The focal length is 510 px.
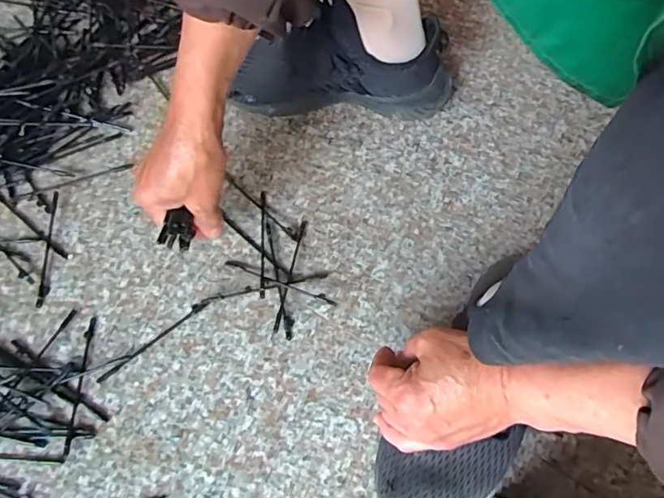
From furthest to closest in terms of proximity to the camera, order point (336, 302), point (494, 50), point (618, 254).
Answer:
point (494, 50)
point (336, 302)
point (618, 254)

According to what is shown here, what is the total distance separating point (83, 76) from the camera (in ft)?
1.85

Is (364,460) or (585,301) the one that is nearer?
(585,301)

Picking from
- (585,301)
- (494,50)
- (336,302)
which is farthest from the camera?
(494,50)

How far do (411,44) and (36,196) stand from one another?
397mm

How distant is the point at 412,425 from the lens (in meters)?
0.35

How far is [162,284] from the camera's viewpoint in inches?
19.06

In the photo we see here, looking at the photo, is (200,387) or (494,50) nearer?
(200,387)

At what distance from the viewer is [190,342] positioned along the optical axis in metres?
0.46

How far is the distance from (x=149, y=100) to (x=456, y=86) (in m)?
0.34

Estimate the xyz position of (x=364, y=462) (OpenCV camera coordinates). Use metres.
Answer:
(0.028, 0.178, 0.420)

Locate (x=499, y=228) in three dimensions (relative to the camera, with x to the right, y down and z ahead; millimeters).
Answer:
(169, -21, 506)

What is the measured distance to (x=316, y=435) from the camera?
0.43 metres

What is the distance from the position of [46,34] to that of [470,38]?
0.48 meters

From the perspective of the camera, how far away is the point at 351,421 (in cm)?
43.3

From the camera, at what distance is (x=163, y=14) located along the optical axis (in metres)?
0.61

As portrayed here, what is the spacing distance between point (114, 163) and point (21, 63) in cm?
16.3

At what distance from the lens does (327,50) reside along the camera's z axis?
0.48 metres

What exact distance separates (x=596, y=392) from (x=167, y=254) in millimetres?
384

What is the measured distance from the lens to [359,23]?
0.47m

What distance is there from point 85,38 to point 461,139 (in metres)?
0.43

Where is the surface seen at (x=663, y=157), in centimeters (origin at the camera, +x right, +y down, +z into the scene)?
(9.7, -2.7, 14.6)
